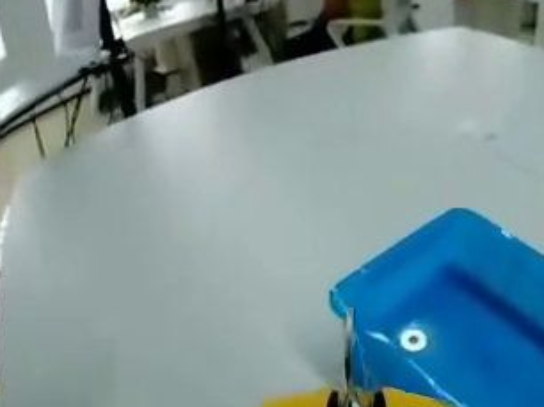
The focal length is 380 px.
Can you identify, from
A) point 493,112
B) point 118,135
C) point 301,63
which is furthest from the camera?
point 301,63

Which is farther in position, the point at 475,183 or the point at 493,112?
the point at 493,112

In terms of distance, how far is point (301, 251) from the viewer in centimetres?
31.2

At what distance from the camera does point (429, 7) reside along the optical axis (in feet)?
8.74

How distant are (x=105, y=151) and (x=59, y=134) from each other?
9.955 feet

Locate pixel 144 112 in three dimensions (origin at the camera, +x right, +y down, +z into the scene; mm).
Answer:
(-243, -166, 664)

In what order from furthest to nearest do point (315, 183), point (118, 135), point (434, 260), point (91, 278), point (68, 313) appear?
1. point (118, 135)
2. point (315, 183)
3. point (91, 278)
4. point (68, 313)
5. point (434, 260)

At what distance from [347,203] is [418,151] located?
0.409ft

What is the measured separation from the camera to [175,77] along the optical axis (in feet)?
9.62

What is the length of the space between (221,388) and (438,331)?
0.15 metres

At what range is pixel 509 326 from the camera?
20.9 centimetres

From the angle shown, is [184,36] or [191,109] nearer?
[191,109]

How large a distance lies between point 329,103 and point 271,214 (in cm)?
26.2

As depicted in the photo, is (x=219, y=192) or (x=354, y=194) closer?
(x=354, y=194)

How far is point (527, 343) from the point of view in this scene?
0.19 metres

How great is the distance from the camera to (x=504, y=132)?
1.359ft

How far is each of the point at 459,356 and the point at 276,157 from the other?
30.6 centimetres

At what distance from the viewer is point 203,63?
269.5 centimetres

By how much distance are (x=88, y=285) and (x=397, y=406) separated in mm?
322

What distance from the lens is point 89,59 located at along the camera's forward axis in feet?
2.04

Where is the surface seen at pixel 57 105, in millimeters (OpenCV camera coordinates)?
(-2540, -1098, 3758)

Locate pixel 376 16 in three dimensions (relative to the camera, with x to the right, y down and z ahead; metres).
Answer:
(0.511, -1.002, 1.770)

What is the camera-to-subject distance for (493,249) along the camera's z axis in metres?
0.22
